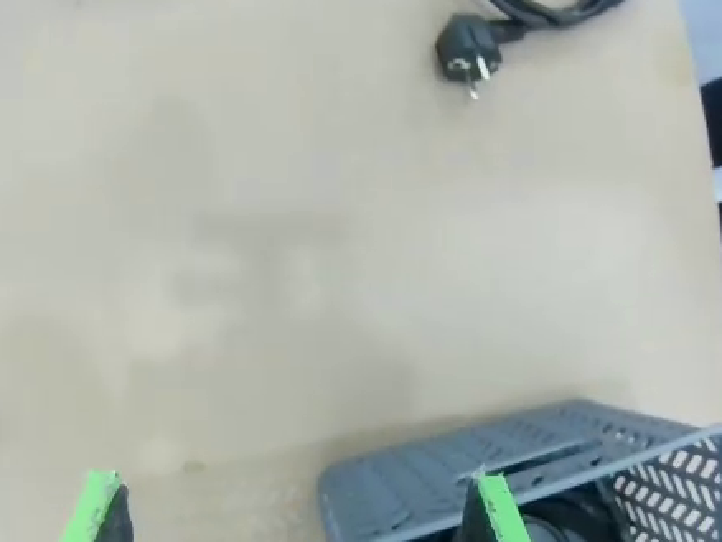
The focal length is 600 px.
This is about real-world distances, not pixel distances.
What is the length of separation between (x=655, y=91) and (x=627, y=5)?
69 millimetres

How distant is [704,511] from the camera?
0.945 feet

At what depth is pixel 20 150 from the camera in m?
0.301

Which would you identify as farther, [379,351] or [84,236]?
[379,351]

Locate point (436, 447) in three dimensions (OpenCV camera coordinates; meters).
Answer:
(0.044, 0.102, 0.336)

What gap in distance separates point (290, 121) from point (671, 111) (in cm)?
28.1

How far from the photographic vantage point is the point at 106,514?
10.5 centimetres

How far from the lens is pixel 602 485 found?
37.0 centimetres

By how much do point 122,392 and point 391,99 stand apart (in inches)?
9.12

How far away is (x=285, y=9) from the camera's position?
33.4cm

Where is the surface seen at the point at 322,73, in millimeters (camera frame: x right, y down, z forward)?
(-23, -117, 340)

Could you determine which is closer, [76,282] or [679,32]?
[76,282]

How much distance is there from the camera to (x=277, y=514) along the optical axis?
337 millimetres

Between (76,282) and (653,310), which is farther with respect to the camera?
(653,310)

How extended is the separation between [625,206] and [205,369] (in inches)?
11.66

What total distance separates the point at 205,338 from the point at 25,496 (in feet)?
0.496

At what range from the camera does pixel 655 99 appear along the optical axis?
0.394 metres

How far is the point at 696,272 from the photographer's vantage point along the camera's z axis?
0.404 metres

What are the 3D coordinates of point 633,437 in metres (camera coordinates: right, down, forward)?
(0.142, 0.084, 0.280)

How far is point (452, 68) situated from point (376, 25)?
5.4 cm

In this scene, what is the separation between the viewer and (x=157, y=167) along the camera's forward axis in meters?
0.320
